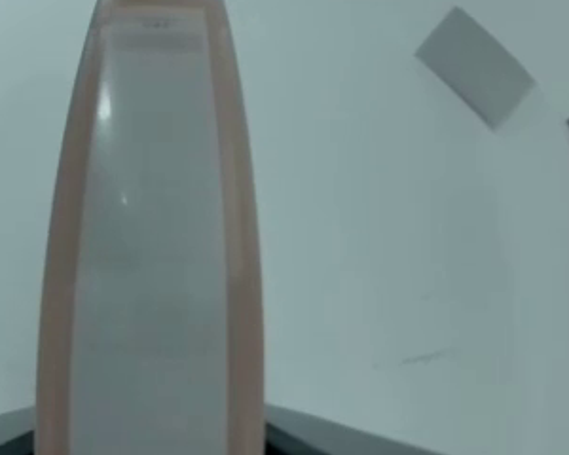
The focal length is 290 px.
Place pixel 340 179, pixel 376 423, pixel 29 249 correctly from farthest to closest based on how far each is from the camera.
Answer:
pixel 340 179 > pixel 376 423 > pixel 29 249

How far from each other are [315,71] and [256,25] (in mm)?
138

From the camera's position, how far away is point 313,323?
0.33 m

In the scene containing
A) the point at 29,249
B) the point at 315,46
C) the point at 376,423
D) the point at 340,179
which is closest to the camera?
the point at 29,249

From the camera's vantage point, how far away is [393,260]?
406 mm

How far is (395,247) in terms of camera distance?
0.41 m

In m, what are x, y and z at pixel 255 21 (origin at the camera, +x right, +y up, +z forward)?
(-0.025, 0.377, 0.490)

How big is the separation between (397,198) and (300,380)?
286mm

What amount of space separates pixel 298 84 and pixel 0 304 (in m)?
0.52

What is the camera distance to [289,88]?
44.6 centimetres

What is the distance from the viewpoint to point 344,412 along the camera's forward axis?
0.32 metres

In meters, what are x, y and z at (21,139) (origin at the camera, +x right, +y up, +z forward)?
(-0.333, 0.134, 0.268)

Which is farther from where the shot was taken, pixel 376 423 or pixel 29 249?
pixel 376 423

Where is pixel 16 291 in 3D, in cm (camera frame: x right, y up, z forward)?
(-28.4, -6.8, 21.2)

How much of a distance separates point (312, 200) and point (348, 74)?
27.3 centimetres

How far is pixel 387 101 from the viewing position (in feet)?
1.71

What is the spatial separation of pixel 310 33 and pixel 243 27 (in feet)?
0.42

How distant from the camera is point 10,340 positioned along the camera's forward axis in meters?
0.19

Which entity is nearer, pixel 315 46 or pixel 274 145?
pixel 274 145

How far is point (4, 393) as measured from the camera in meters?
0.17

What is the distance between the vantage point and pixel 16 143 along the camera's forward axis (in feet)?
0.86

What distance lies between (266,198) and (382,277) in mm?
180

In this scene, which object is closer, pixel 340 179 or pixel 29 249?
pixel 29 249
